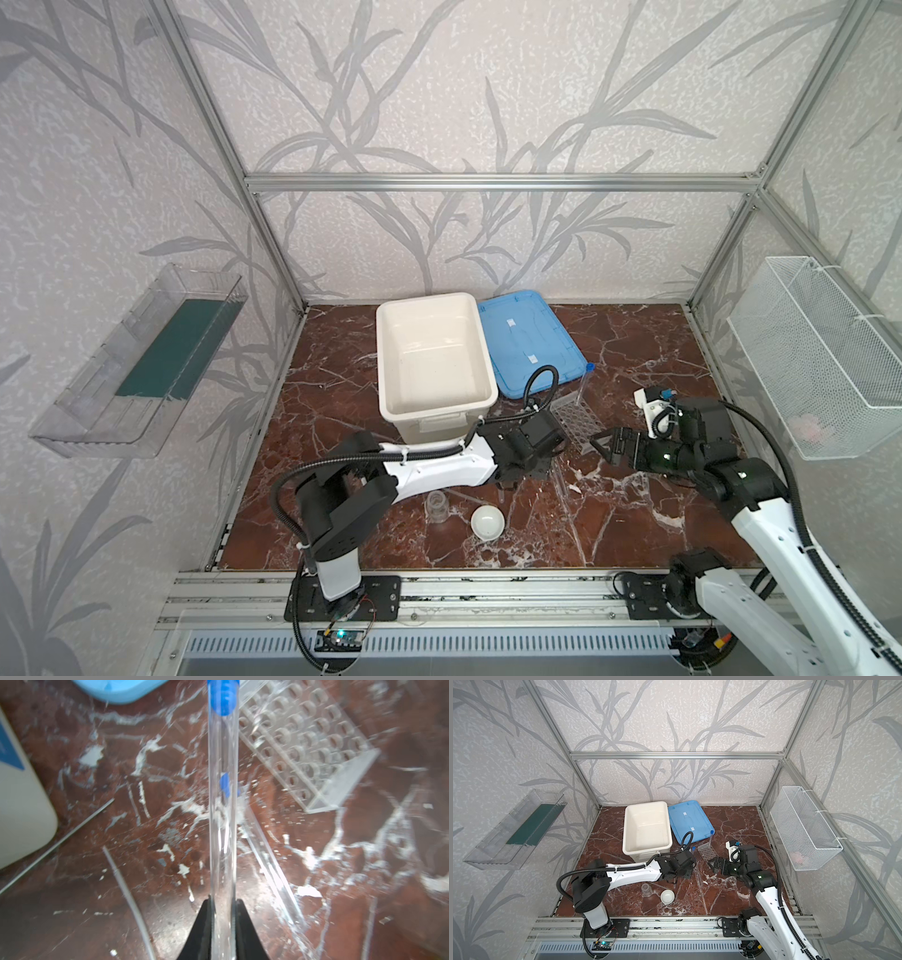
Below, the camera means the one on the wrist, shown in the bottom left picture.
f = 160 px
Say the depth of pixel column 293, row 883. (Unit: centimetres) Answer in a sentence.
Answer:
Relative to the camera, pixel column 293, row 883 sits at a depth of 16.5 centimetres.
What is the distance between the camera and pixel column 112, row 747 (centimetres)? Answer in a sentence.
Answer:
The estimated depth of pixel column 112, row 747 from the camera is 14.2 centimetres.
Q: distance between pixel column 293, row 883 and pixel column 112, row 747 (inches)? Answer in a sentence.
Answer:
Going straight from pixel column 293, row 883 to pixel column 112, row 747 covers 8.4 inches.
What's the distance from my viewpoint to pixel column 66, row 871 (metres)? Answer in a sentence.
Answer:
The camera sees pixel column 66, row 871 at a depth of 0.130 metres.
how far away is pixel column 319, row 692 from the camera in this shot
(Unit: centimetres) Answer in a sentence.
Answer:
Pixel column 319, row 692 sits 18.7 centimetres from the camera.
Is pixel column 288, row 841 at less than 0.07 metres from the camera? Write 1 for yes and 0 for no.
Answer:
0
